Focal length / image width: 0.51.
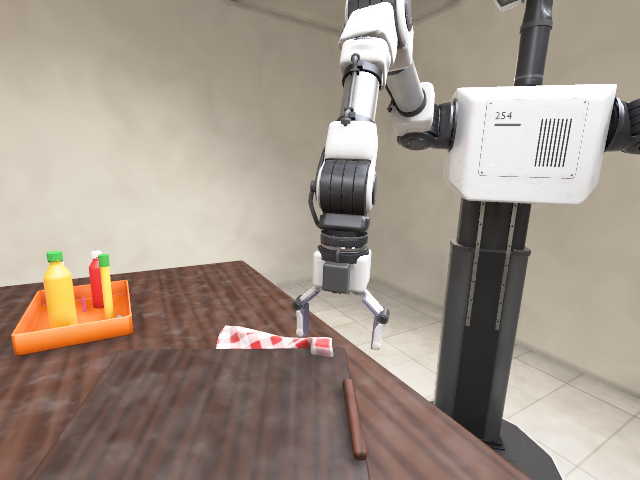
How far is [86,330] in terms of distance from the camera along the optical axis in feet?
2.51

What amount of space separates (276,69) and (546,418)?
10.057 ft

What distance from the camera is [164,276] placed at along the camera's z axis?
1257mm

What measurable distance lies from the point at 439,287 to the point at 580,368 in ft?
3.57

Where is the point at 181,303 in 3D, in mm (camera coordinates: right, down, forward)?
(-416, 191, 1015)

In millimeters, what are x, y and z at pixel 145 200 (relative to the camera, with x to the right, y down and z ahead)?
(-1351, -306, 2618)

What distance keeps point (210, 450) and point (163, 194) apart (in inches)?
100.69

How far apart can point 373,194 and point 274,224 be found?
9.329 ft

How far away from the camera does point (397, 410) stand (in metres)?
0.59

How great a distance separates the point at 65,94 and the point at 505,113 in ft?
8.79

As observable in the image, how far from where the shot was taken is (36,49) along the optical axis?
7.034 feet

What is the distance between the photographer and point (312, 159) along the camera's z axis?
3287 mm

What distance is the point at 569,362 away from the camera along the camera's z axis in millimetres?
2085

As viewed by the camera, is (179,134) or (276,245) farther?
(276,245)

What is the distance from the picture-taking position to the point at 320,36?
309.1 centimetres

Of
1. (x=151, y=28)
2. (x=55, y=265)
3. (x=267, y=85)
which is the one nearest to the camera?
(x=55, y=265)

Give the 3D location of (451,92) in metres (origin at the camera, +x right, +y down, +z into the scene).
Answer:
(1.032, -1.158, 2.655)

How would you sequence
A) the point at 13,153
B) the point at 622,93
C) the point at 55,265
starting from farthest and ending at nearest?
the point at 13,153
the point at 622,93
the point at 55,265

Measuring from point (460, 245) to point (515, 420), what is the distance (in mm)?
1143

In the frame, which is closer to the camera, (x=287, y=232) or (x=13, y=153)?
(x=13, y=153)

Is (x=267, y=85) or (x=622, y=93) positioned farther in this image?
(x=267, y=85)

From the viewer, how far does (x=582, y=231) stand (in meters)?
1.97

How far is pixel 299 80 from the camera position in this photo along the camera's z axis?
10.066 feet
